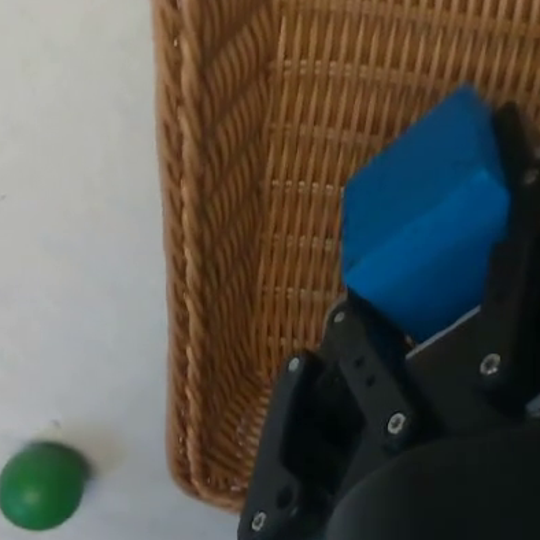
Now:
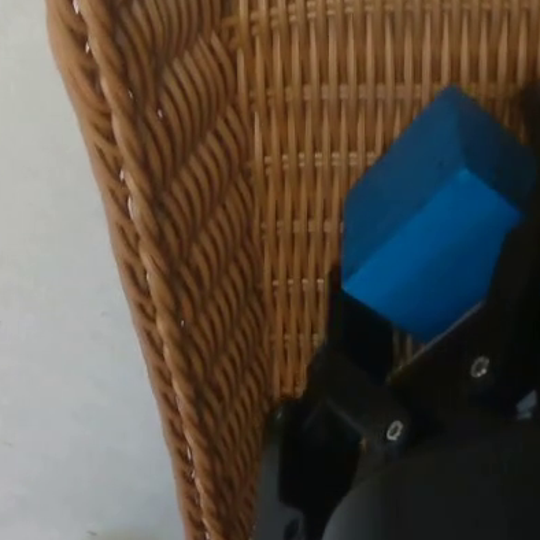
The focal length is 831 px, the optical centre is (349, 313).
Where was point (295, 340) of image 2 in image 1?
[284, 240]
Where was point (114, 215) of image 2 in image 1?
[163, 79]
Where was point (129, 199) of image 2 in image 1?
[179, 65]
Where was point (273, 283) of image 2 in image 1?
[272, 182]
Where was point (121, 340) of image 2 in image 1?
[118, 228]
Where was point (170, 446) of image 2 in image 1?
[171, 311]
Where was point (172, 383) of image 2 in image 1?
[183, 249]
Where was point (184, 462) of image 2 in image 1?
[180, 329]
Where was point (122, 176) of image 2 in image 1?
[177, 42]
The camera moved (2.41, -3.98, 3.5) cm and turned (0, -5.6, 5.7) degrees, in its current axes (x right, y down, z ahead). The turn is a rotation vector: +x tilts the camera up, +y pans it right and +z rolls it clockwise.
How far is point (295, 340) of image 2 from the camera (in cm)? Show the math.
In image 1: (284, 240)
Lens distortion: small
Corrected for the turn = (284, 240) rotated by (0, 5.6, -5.7) degrees = (358, 243)
Shift in y = 243 - 340 = -97 px
Pixels from centre = 243 - 313 = -70 px
Depth = (focal length * move down - pixels from centre * move ahead) / shift = (831 * (-3.98) - (-70) * 3.5) / (-97) = (-3307.38 - (-245)) / (-97) = -3062.38 / (-97) = 31.6 cm
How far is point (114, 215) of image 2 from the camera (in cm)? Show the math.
In image 1: (163, 79)
Lens distortion: small
Corrected for the turn = (163, 79) rotated by (0, 5.6, -5.7) degrees = (225, 99)
Shift in y = 99 - 215 = -116 px
Pixels from centre = 99 - 313 = -214 px
Depth = (focal length * move down - pixels from centre * move ahead) / shift = (831 * (-3.98) - (-214) * 3.5) / (-116) = (-3307.38 - (-749)) / (-116) = -2558.38 / (-116) = 22.1 cm
